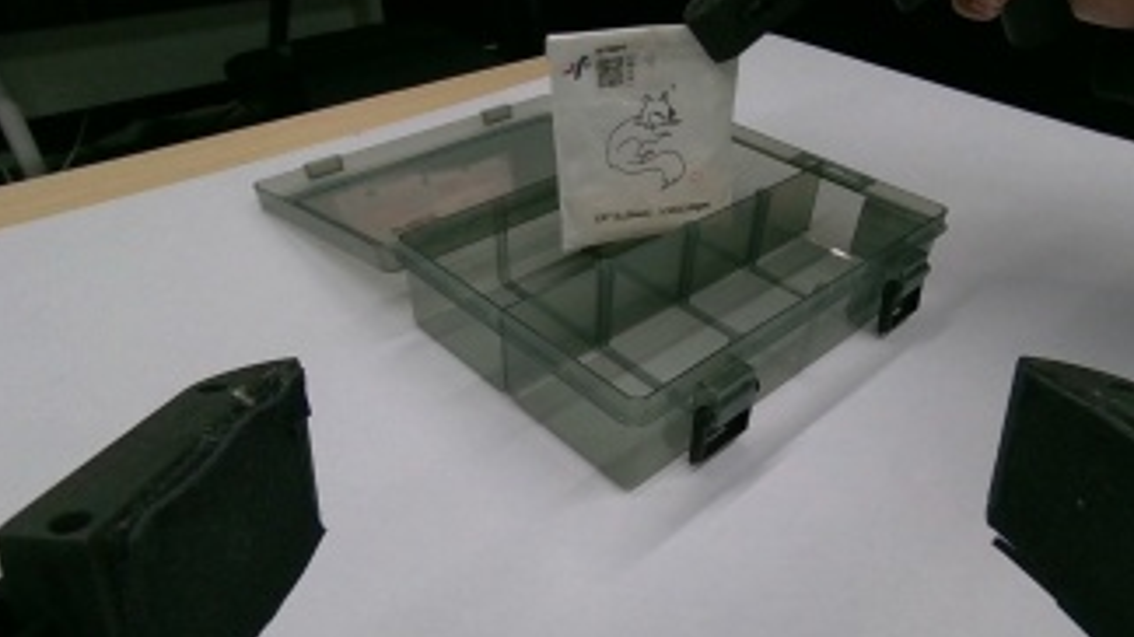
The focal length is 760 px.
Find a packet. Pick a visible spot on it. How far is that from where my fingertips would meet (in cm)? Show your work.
Where the fingertips would meet: pixel (674, 435), depth ≈ 11.2 cm
Packet: pixel (645, 131), depth ≈ 30.5 cm
Forward = object depth - fingertip depth = 30.5 - 11.2 = 19.3 cm
Right of the fingertips ≈ 0.7 cm
Down from the fingertips ≈ -11.1 cm
Distance = sqrt(forward^2 + right^2 + down^2) = sqrt(19.3^2 + 0.7^2 + (-11.1)^2) = 22.3 cm
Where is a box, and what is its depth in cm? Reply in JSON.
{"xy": [652, 302], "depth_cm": 31.8}
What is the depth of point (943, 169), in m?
0.46
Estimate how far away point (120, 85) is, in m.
1.43
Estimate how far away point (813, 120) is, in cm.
51.9
